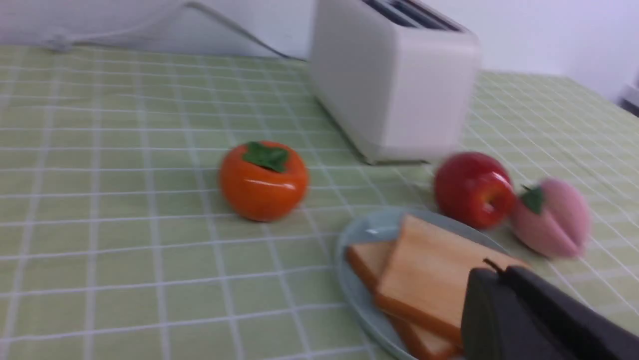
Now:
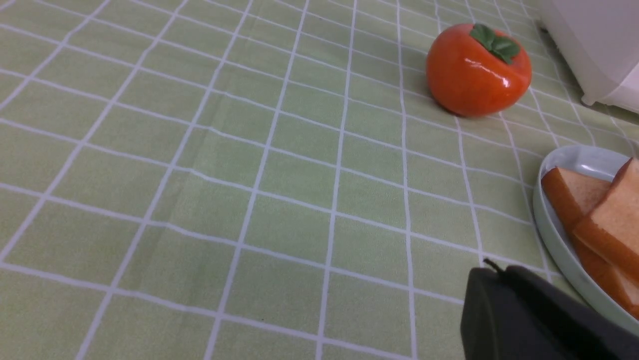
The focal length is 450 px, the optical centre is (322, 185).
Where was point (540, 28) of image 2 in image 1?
[317, 102]
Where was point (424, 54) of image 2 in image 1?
[223, 169]
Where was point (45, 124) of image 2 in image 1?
out of view
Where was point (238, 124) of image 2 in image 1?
[48, 325]
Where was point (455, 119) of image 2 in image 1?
[263, 226]
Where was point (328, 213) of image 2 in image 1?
out of view
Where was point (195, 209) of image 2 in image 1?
out of view
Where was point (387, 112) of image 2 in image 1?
[199, 246]
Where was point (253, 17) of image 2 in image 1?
[45, 196]
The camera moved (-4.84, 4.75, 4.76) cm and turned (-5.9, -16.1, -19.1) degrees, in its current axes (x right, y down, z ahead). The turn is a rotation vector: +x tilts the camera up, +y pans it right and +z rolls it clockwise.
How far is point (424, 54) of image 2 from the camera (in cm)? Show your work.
In image 1: (223, 169)
Lens distortion: small
Without the rotation = (223, 169) rotated by (5.9, 16.1, 19.1) degrees = (367, 113)
Shift in y = 113 - 54 = 59 px
Pixels from centre = 113 - 185 = -72 px
Depth = (focal length · move down - pixels from centre · move ahead) / shift = (450 · 4.75 - (-72) · 4.76) / 59 = (2137.5 - (-342.72)) / 59 = 2480.22 / 59 = 42.0 cm
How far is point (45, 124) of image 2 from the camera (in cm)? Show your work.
In image 1: out of view, so can't triangulate
Depth ≈ 23.3 cm
